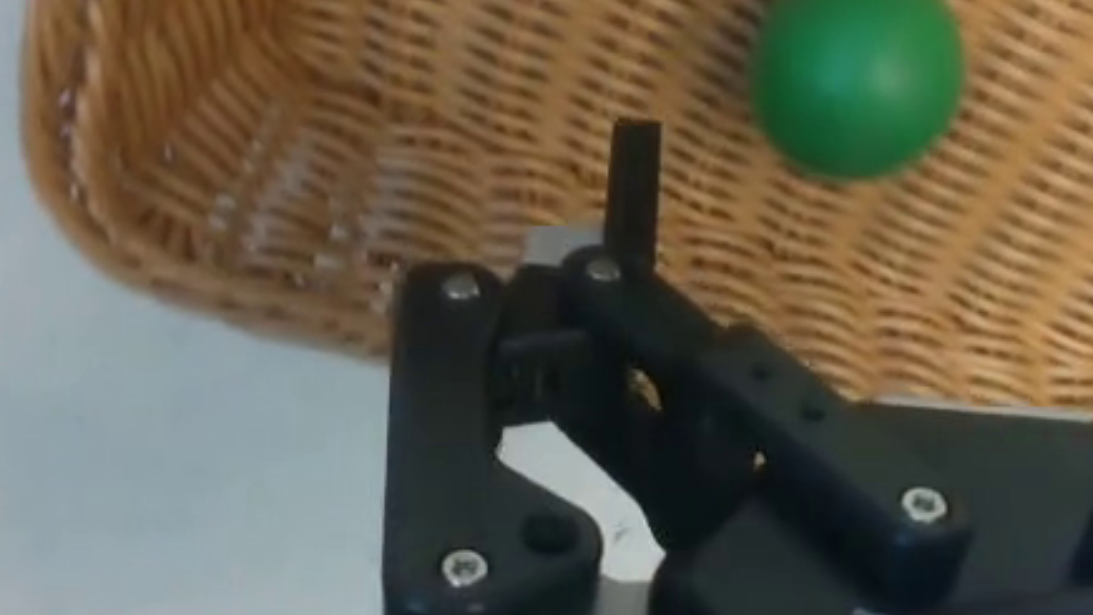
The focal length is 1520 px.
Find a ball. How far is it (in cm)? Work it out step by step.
Pixel: (858, 69)
Endpoints: (750, 67), (963, 67)
Apparent size = 963 − 750 = 213 px
Real size ≈ 4.3 cm
Distance from the camera = focal length × real size / apparent size = 1520 × 4.3 / 213 = 30.7 cm
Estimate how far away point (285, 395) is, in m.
0.406
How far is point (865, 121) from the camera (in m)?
0.303
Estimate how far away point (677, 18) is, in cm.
32.3
